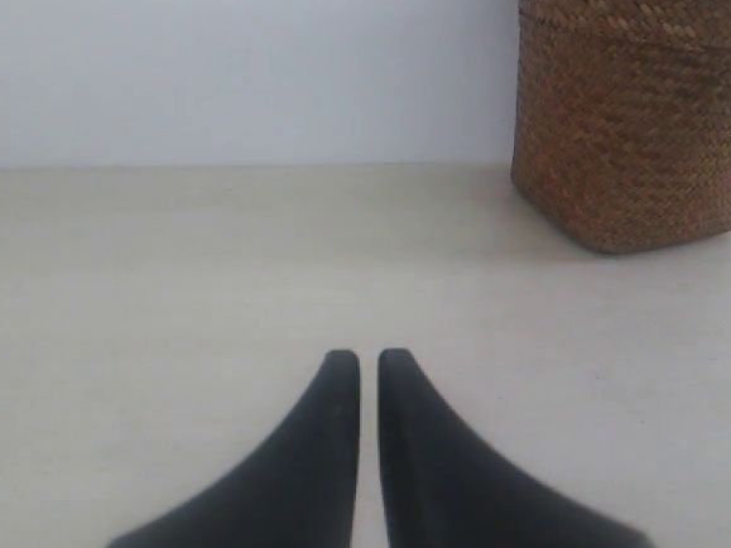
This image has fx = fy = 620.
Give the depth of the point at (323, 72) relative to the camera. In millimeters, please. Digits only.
622
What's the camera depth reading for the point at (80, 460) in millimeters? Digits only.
342
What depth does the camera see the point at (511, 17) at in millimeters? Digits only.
604
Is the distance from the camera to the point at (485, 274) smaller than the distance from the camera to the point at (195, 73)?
Yes
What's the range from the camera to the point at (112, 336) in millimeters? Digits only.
428
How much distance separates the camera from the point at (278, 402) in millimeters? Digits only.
378
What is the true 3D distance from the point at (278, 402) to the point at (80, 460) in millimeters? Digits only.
109
